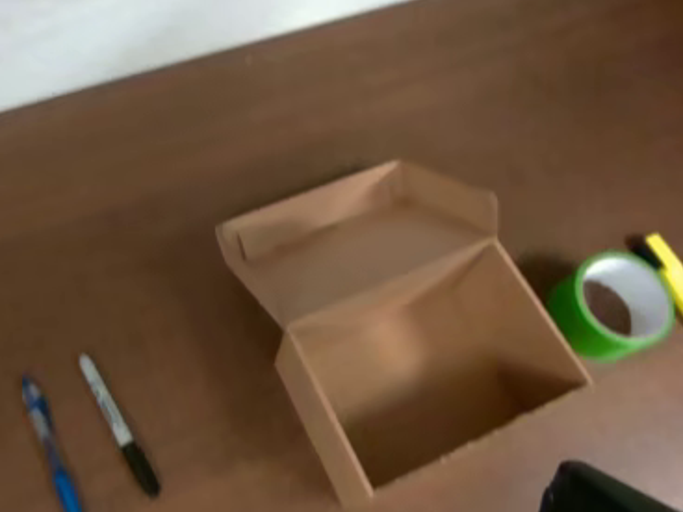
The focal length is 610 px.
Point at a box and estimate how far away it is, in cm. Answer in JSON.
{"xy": [422, 355], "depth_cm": 55.0}
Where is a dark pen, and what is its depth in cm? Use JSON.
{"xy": [141, 470], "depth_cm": 49.4}
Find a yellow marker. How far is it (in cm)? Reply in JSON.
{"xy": [654, 251], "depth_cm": 59.1}
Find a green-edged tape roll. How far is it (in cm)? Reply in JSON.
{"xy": [617, 269], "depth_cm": 56.2}
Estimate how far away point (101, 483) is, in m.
0.495
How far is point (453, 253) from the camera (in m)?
0.486
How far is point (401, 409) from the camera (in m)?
0.529
